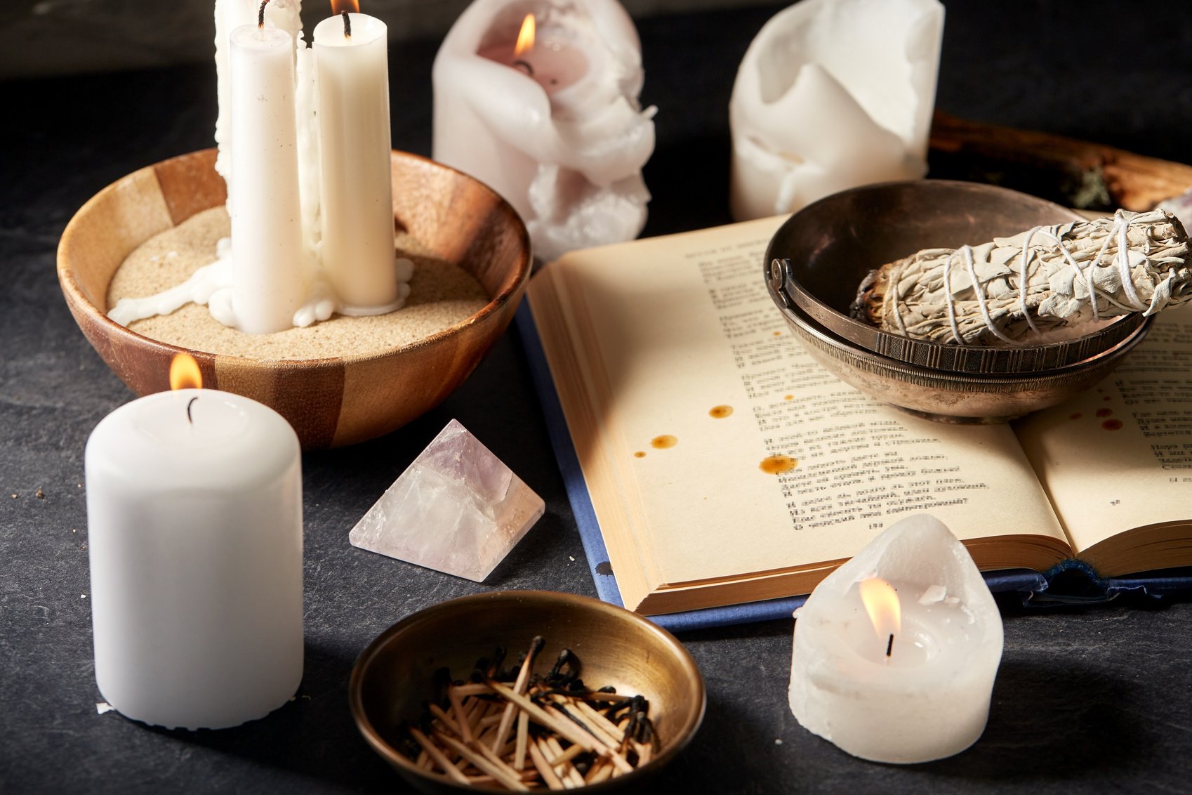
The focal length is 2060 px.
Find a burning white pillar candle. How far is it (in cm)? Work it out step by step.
Location: (197, 557)
Opposite edges: (197, 371), (201, 725)
Apparent span = √((201 - 197)² + (725 - 371)²) = 354 px
True span ≈ 9.7 cm
Distance from the camera = focal length · true span / apparent span = 2060 · 9.7 / 354 = 56.4 cm
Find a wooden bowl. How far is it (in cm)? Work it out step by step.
Location: (309, 381)
Opposite edges: (59, 278), (512, 314)
Apparent span = √((512 - 59)² + (314 - 278)²) = 454 px
True span ≈ 15.0 cm
Distance from the camera = focal length · true span / apparent span = 2060 · 15.0 / 454 = 68.1 cm
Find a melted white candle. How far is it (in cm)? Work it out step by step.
Location: (917, 661)
Opposite edges: (860, 756), (945, 527)
Apparent span = √((945 - 860)² + (756 - 527)²) = 244 px
True span ≈ 6.9 cm
Distance from the camera = focal length · true span / apparent span = 2060 · 6.9 / 244 = 58.3 cm
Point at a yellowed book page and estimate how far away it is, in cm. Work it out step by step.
Location: (753, 411)
Opposite edges: (532, 304), (1065, 543)
Apparent span = √((1065 - 532)² + (543 - 304)²) = 584 px
True span ≈ 19.3 cm
Distance from the camera = focal length · true span / apparent span = 2060 · 19.3 / 584 = 68.1 cm
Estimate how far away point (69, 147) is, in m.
0.882
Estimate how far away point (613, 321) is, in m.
0.739
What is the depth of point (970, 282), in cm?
65.1
